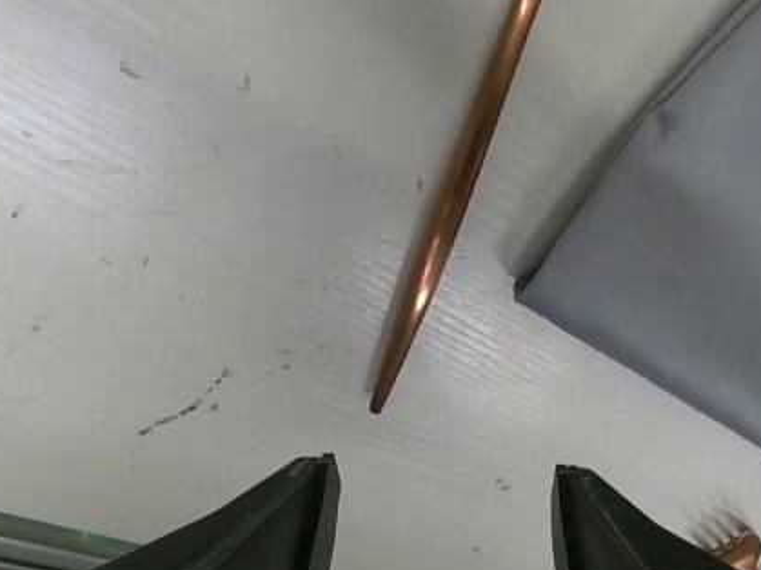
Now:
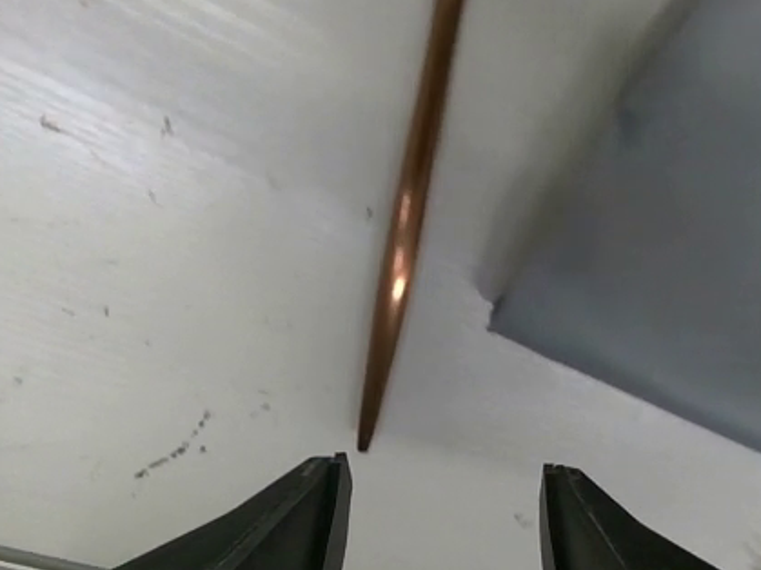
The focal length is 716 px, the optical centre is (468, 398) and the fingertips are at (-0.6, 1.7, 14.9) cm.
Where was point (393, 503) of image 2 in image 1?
[389, 466]
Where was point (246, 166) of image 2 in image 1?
[314, 129]
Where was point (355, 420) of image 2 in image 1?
[370, 384]
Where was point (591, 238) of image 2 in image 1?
[617, 223]
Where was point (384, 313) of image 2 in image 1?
[418, 281]
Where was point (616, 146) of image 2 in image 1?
[654, 140]
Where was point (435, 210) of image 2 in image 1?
[479, 190]
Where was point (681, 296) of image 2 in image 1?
[682, 282]
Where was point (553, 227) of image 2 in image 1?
[586, 211]
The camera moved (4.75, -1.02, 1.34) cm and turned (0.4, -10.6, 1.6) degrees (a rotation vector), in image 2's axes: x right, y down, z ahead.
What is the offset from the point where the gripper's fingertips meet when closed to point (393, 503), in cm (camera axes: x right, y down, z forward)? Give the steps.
In image 1: (389, 466)
Lens distortion: small
Without the rotation = (389, 466) rotated by (-0.4, 10.6, -1.6) degrees = (524, 471)
Shift in x = 524 - 393 = 131 px
Pixels from centre = 524 - 468 = 56 px
Depth = (focal length × move right - pixels from centre × move ahead) / shift = (716 × 4.75 - 56 × 1.34) / 131 = (3401 - 75.04) / 131 = 3325.96 / 131 = 25.4 cm
Right of the camera = (x - centre x) × depth / focal length = (393 - 468) × 25.4 / 716 = -2.7 cm
Down from the camera = (y - centre y) × depth / focal length = (503 - 398) × 25.4 / 716 = 3.7 cm
Offset = (right, down, depth) - fingertips = (-2.7, 3.7, 25.4) - (-0.6, 1.7, 14.9) = (-2.1, 2.0, 10.5) cm
Between the fingers? no
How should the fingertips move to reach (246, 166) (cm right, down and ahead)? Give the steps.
In image 1: (314, 129)
Lens distortion: small
Without the rotation = (314, 129) rotated by (-0.4, 10.6, -1.6) degrees = (442, 143)
Shift in x = 442 - 246 = 196 px
Pixels from centre = 442 - 468 = -26 px
Depth = (focal length × move right - pixels from centre × move ahead) / shift = (716 × 4.75 - (-26) × 1.34) / 196 = (3401 - (-34.84)) / 196 = 3435.84 / 196 = 17.5 cm
Right of the camera = (x - centre x) × depth / focal length = (246 - 468) × 17.5 / 716 = -5.4 cm
Down from the camera = (y - centre y) × depth / focal length = (166 - 398) × 17.5 / 716 = -5.7 cm
Offset = (right, down, depth) - fingertips = (-5.4, -5.7, 17.5) - (-0.6, 1.7, 14.9) = (-4.8, -7.4, 2.6) cm
Between the fingers? no
